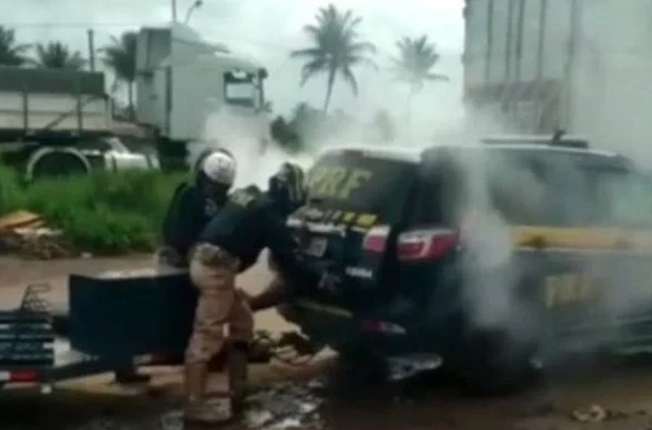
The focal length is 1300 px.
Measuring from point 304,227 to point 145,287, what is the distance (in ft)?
4.34

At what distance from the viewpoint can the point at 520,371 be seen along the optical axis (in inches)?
336

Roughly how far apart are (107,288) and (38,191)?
11.8m

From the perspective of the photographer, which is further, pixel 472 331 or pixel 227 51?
pixel 227 51

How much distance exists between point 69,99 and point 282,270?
50.9 feet

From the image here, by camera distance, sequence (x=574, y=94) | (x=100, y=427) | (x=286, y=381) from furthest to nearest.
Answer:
(x=574, y=94) → (x=286, y=381) → (x=100, y=427)

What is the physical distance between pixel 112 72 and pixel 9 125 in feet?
106

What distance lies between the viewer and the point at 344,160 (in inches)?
341

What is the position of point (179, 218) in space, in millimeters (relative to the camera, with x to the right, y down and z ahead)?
(-917, 23, 8180)

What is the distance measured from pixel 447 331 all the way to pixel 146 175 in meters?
11.9

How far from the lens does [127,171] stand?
786 inches

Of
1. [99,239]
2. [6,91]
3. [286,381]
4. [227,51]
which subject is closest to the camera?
[286,381]

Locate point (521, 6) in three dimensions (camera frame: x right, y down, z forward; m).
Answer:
(2.10, -2.25, 14.05)

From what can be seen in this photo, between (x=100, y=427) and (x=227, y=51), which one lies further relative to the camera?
(x=227, y=51)

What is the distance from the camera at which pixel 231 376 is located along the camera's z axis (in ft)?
26.3

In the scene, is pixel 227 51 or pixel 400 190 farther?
pixel 227 51

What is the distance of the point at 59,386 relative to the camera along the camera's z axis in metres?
8.61

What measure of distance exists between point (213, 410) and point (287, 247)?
106 cm

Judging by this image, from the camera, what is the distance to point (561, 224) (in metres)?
8.70

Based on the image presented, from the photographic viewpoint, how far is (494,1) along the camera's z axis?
1441cm

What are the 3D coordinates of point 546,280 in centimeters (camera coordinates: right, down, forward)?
(144, 43, 851)

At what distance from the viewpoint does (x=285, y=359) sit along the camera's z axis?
8867 mm

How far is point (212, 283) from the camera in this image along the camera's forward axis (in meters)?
7.71
